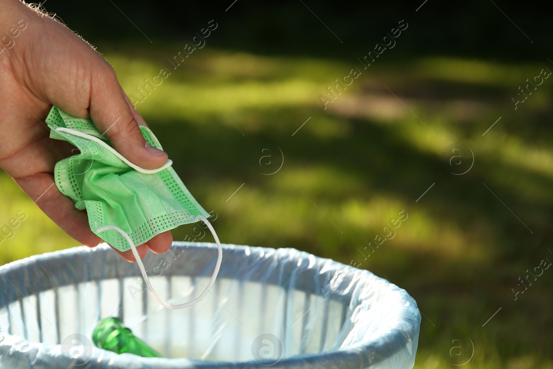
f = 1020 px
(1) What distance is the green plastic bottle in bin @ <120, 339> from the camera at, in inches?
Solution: Approx. 30.6 in
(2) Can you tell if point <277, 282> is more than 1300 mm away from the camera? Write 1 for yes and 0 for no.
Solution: 0
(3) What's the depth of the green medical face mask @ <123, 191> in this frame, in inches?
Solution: Approx. 28.7 in
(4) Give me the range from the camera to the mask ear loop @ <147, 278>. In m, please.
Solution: Approx. 0.754 m
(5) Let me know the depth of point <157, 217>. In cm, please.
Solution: Approx. 72.5 cm
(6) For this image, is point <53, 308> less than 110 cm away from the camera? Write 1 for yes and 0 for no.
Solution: 1
